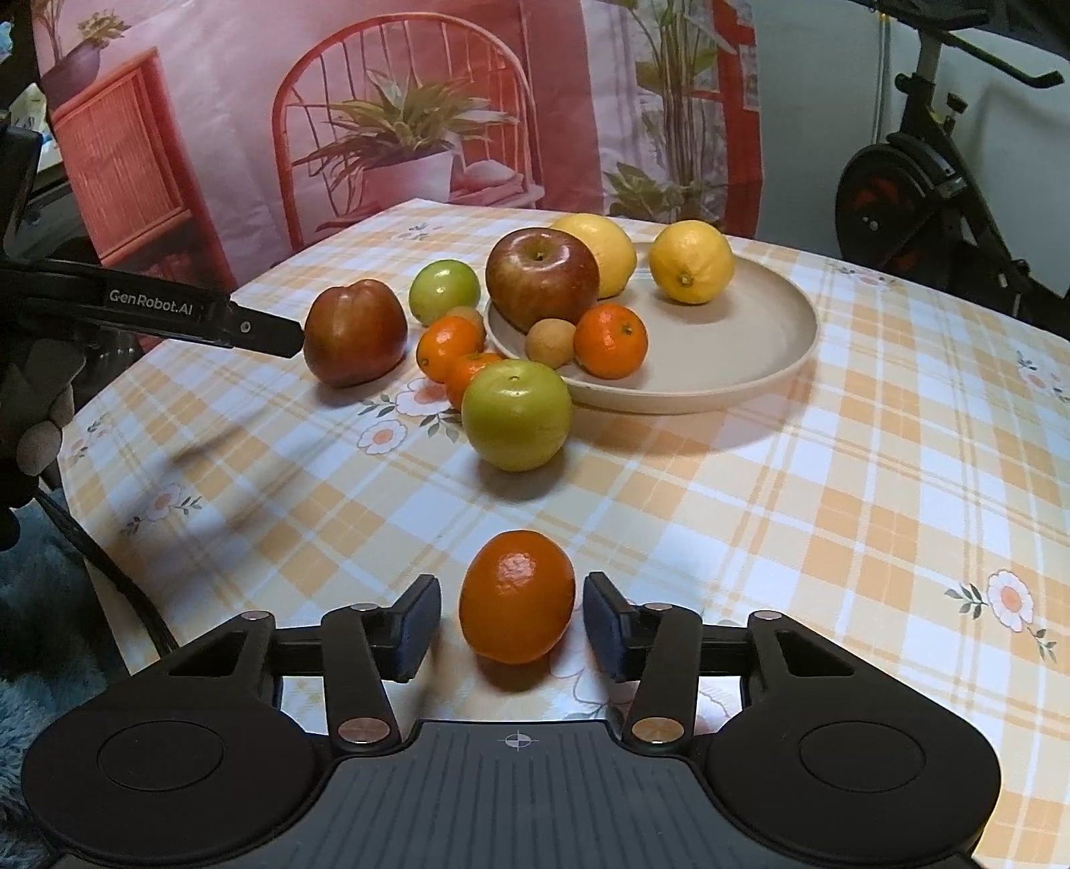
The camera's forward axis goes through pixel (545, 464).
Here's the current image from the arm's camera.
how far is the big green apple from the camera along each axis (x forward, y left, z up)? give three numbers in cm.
[19.2, -0.2, 2.0]
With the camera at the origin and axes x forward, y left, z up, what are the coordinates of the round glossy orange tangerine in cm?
[12.7, -0.1, -3.3]
